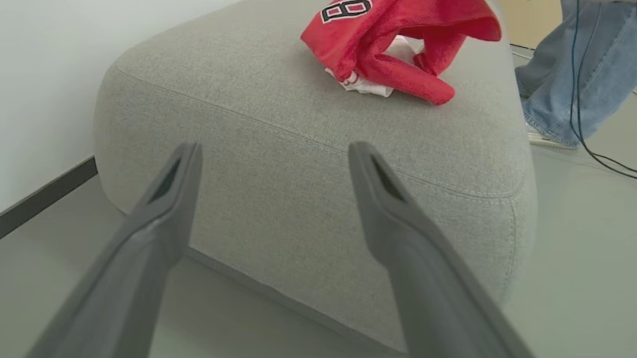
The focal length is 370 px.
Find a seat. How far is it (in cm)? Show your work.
Pixel: (253, 87)
Endpoints: (141, 42), (533, 241)
Span in the image = √((533 - 141)² + (241 - 42)²) = 440 px
Real span ≈ 54.1 cm
Distance = focal length · real span / span in the image = 370 · 54.1 / 440 = 45.5 cm
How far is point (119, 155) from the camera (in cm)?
51.0
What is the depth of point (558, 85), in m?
1.00
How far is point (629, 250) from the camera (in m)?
0.78
